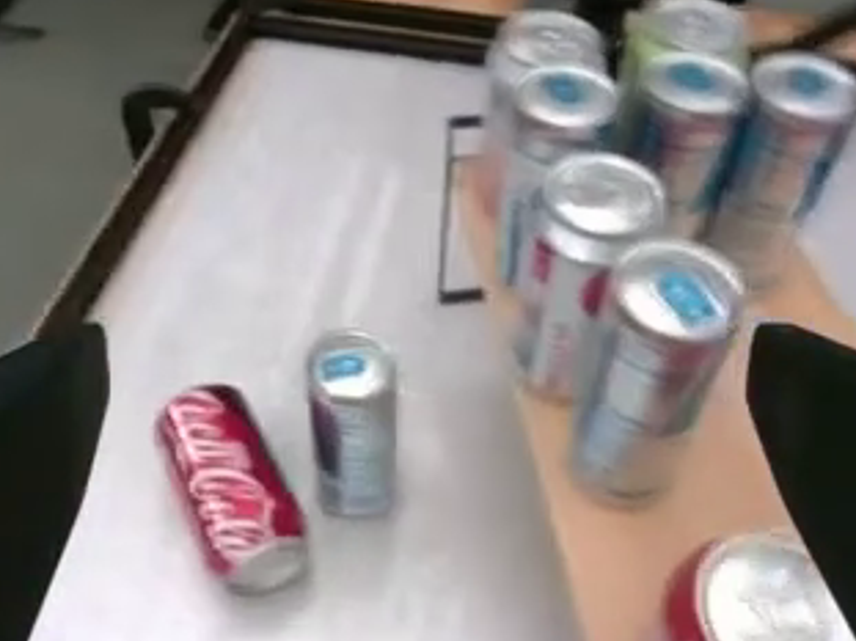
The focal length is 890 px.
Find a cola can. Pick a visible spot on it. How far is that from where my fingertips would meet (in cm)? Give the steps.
Where the fingertips would meet: at (420, 360), depth ≈ 11.0 cm
Cola can: at (240, 507), depth ≈ 51.6 cm
Forward = object depth - fingertip depth = 51.6 - 11.0 = 40.6 cm
Right of the fingertips ≈ -6.6 cm
Down from the fingertips ≈ 15.7 cm
Straight-line distance = √(forward² + right² + down²) = √(40.6² + (-6.6)² + 15.7²) = 44.0 cm
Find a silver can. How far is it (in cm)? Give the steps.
Pixel: (675, 279)
Edge pixels: (601, 357), (706, 390)
Apparent span = √((706 - 601)² + (390 - 357)²) = 110 px
Actual span ≈ 4.2 cm
Distance = focal length × actual span / apparent span = 890 × 4.2 / 110 = 34.0 cm
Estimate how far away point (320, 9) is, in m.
0.992
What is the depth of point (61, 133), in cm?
217.2
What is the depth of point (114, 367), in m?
0.669
